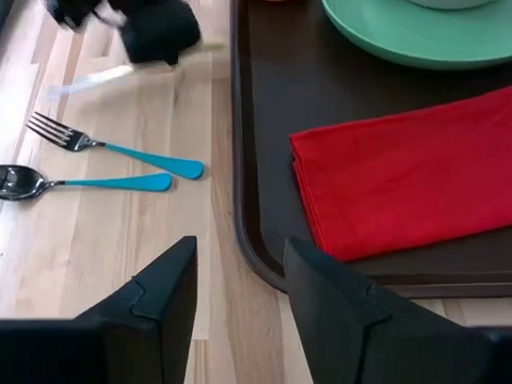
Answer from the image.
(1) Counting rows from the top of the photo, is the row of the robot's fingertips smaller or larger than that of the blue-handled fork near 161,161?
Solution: The row number is larger for the robot's fingertips.
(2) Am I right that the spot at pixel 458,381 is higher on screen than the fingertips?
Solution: No.
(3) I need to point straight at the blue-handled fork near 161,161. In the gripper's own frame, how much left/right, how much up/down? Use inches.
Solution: Shift 2.5 in to the left and 1.2 in down.
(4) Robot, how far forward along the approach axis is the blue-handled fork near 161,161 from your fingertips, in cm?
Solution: Close to 24.1 cm.
